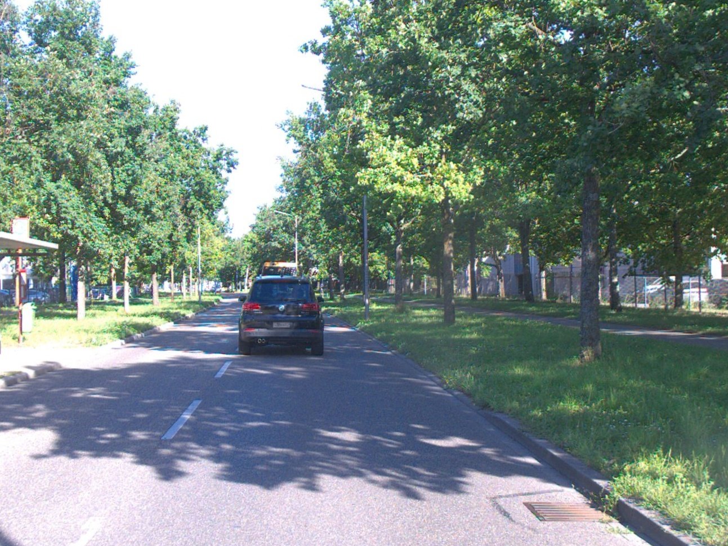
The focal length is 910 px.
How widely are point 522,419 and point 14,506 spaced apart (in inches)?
206

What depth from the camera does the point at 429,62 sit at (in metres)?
13.9

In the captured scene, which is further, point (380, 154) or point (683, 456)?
point (380, 154)

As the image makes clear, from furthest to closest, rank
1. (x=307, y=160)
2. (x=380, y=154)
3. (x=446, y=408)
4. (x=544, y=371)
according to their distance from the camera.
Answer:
(x=307, y=160) → (x=380, y=154) → (x=544, y=371) → (x=446, y=408)

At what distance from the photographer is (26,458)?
8.23 meters

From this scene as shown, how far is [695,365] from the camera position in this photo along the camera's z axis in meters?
13.5

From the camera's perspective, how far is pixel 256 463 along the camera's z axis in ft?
25.7

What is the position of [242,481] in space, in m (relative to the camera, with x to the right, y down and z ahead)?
(-0.96, 1.57, 7.14)

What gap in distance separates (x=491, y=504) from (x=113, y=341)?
65.4ft

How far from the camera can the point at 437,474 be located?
7383 mm

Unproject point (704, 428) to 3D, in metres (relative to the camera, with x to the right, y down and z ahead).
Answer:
(3.17, 1.38, 8.58)

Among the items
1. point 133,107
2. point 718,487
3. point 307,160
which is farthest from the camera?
point 307,160

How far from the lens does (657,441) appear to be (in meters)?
7.96

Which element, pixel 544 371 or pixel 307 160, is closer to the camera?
pixel 544 371

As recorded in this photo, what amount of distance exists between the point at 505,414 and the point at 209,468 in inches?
158

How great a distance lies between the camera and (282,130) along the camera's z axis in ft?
133

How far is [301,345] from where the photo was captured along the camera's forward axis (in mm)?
19076

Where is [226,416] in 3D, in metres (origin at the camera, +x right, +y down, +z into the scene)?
(-1.62, 1.61, 10.61)

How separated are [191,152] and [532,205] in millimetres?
23242

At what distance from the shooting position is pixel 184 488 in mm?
6839

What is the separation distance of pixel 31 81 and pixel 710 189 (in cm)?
2198

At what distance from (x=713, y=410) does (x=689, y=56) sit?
4.74 meters

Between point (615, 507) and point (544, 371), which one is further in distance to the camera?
point (544, 371)
